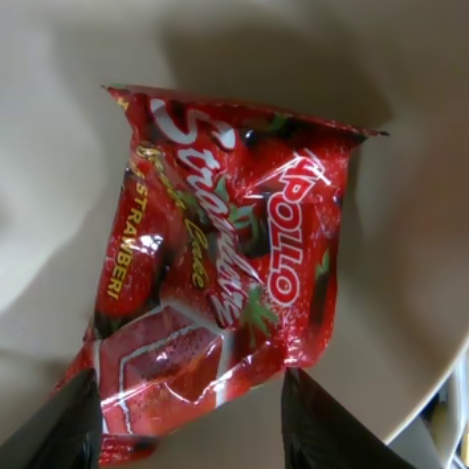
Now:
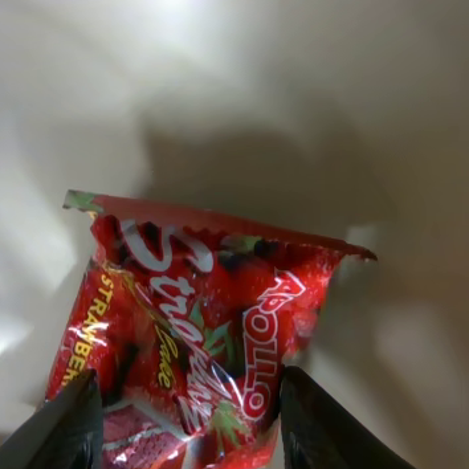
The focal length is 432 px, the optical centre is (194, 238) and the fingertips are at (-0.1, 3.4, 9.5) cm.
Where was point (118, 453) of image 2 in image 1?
[159, 353]
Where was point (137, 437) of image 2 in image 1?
[175, 335]
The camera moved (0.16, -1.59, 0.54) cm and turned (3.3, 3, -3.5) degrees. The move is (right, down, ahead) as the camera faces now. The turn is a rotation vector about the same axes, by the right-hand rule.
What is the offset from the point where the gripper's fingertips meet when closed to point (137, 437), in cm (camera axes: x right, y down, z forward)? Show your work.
In image 1: (175, 335)
Lens distortion: small
With the camera's turn undone = (175, 335) rotated by (-3.3, -3, 3.5) degrees = (145, 360)
Parallax in y = 360 − 437 = -77 px
Pixels from centre = 360 − 238 = 122 px
Depth = (focal length × move down − pixels from centre × move ahead) / parallax = (432 × (-1.59) − 122 × 0.54) / (-77) = (-686.88 − 65.88) / (-77) = -752.76 / (-77) = 9.8 cm
Right of the camera = (x − centre x) × depth / focal length = (137 − 194) × 9.8 / 432 = -1.3 cm
Down from the camera = (y − centre y) × depth / focal length = (437 − 238) × 9.8 / 432 = 4.5 cm
Offset = (right, down, depth) − fingertips = (-1.3, 4.5, 9.8) − (-0.1, 3.4, 9.5) = (-1.2, 1.1, 0.3) cm
Between the fingers? maybe
